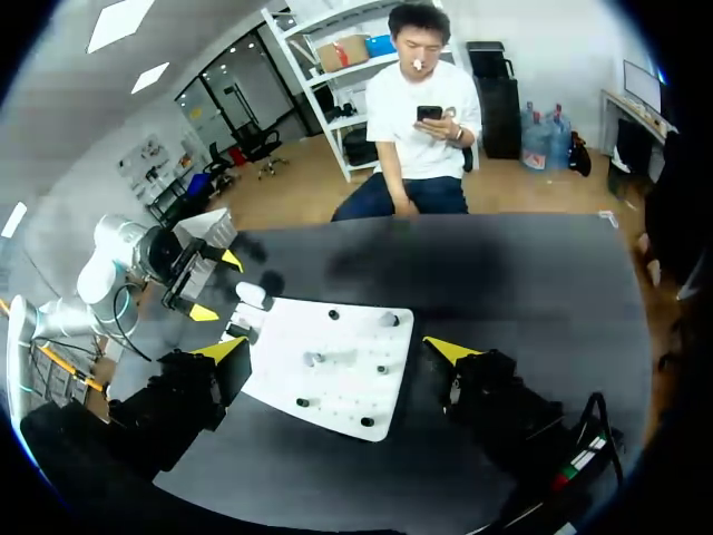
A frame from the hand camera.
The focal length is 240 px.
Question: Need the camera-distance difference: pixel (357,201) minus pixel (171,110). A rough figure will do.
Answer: -2.26m.

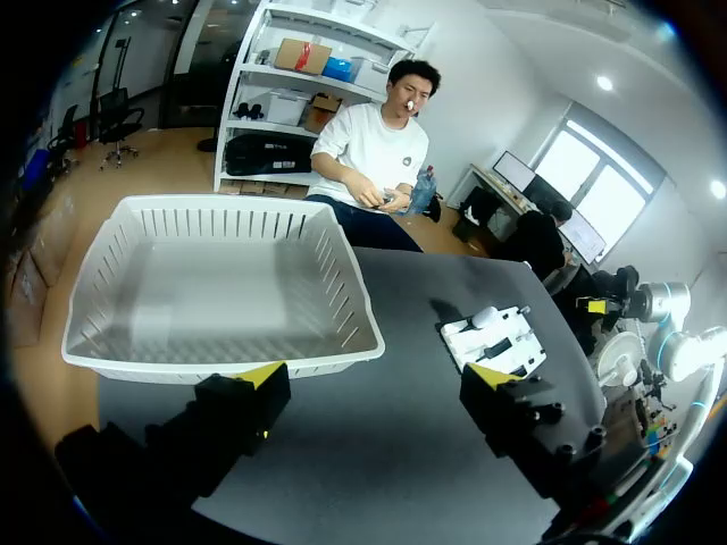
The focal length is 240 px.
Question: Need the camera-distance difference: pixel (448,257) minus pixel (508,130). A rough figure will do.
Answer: -1.69m.

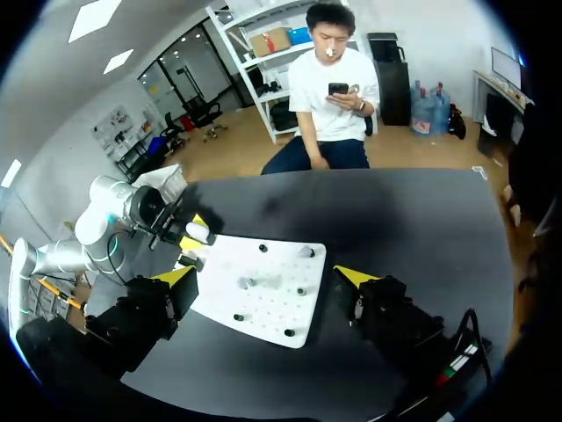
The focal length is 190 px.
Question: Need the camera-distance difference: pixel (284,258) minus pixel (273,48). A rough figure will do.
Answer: -0.89m.

